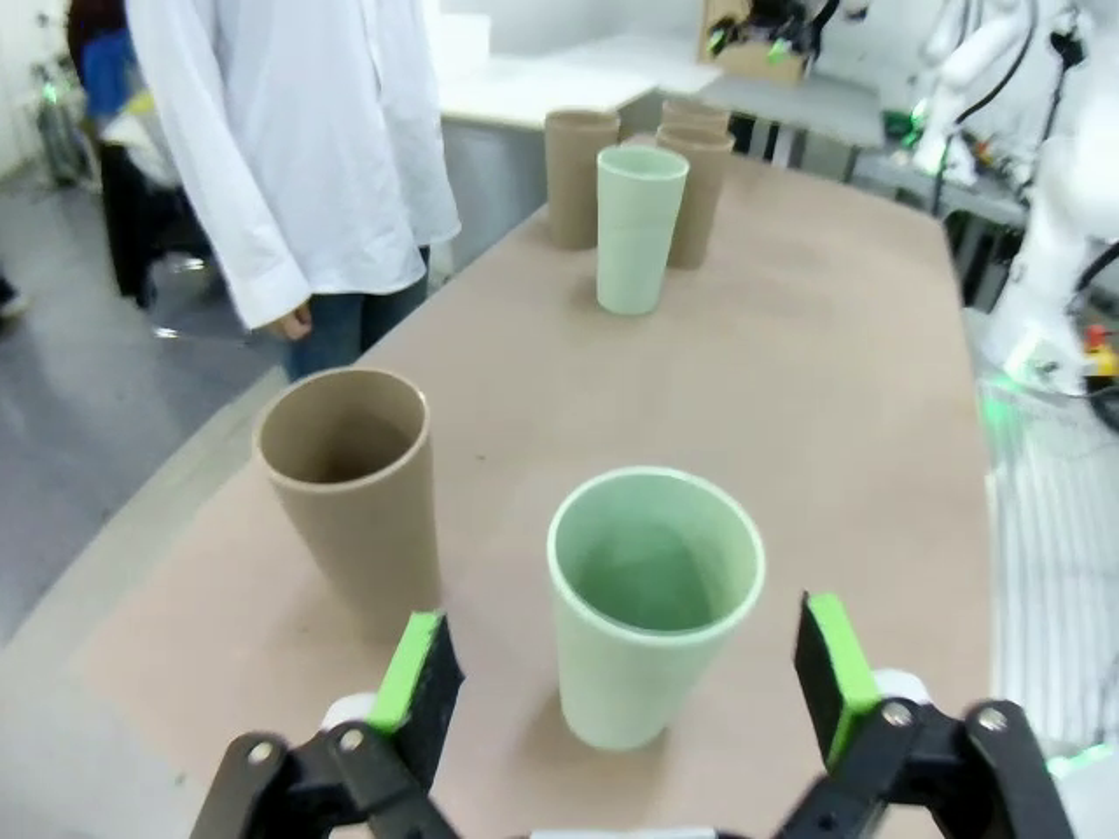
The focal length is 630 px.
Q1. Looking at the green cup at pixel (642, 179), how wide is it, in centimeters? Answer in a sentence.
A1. To fit around the green cup at pixel (642, 179), the fingers should spread 7.3 centimeters.

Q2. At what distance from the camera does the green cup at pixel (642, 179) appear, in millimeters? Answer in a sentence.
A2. The green cup at pixel (642, 179) appears at a camera distance of 542 millimeters.

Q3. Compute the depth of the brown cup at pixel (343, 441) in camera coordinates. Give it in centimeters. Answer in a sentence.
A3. In this image, the depth of the brown cup at pixel (343, 441) is roughly 34.4 centimeters.

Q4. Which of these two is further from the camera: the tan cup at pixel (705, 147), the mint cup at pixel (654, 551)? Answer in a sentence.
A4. Of the tan cup at pixel (705, 147) and the mint cup at pixel (654, 551), the camera is farther from the tan cup.

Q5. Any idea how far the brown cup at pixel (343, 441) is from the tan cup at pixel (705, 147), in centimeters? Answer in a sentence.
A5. Between the brown cup at pixel (343, 441) and the tan cup at pixel (705, 147), the distance is 50.3 centimeters.

